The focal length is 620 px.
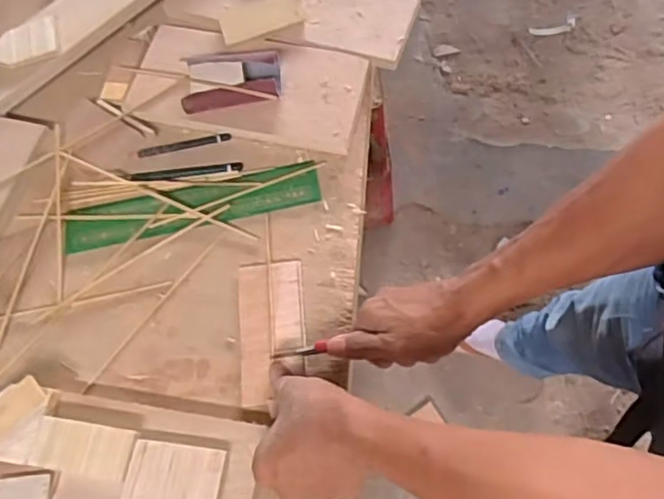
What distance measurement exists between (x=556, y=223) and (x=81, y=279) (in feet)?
1.43

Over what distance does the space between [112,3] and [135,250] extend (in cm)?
30.0

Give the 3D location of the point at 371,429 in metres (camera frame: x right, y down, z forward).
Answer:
(0.026, 0.113, 0.404)

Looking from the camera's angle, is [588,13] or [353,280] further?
[588,13]

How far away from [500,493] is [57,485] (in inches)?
14.34

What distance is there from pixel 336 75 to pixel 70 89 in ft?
0.97

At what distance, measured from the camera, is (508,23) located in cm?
164.1

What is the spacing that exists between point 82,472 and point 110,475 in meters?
0.02

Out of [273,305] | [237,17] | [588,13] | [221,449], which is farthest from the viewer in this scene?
[588,13]

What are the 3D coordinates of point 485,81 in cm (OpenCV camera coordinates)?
(40.5, -44.3, 156.5)

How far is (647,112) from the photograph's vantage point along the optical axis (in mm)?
1483

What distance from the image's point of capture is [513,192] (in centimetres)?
141.5

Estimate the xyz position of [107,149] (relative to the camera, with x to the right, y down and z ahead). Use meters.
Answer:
(-0.229, -0.105, 0.640)

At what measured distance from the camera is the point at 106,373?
57.3cm

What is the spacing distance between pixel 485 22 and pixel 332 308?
1.34 meters

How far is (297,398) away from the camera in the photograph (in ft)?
1.53

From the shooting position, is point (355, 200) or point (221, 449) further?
point (355, 200)

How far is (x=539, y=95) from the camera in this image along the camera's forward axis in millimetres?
1545

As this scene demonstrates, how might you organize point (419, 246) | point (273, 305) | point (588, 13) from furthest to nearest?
1. point (588, 13)
2. point (419, 246)
3. point (273, 305)

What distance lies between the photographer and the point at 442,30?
5.361ft

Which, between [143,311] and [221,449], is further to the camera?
[143,311]

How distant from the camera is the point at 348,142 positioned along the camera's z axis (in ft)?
2.04

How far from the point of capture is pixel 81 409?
548 mm
